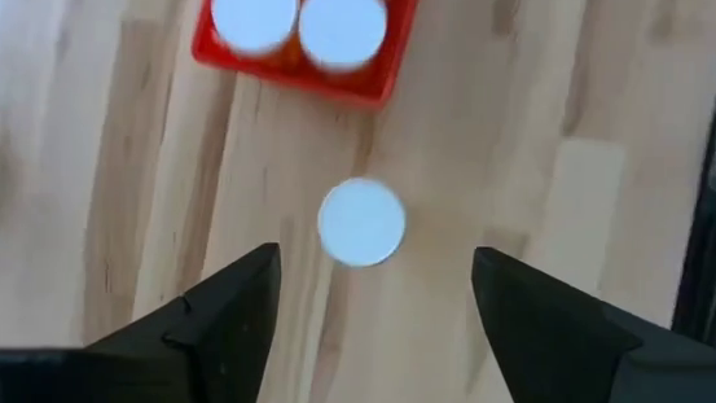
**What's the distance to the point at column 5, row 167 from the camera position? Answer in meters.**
0.284 m.

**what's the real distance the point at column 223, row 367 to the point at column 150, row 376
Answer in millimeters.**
Roughly 23 mm.

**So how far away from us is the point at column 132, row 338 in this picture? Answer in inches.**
2.3 in from the camera.

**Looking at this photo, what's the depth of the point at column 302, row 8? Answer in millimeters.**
Looks like 213 mm.

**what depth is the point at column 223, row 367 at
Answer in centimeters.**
The camera is 6.9 cm from the point at column 223, row 367.

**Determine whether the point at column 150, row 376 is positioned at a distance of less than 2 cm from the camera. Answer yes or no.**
No

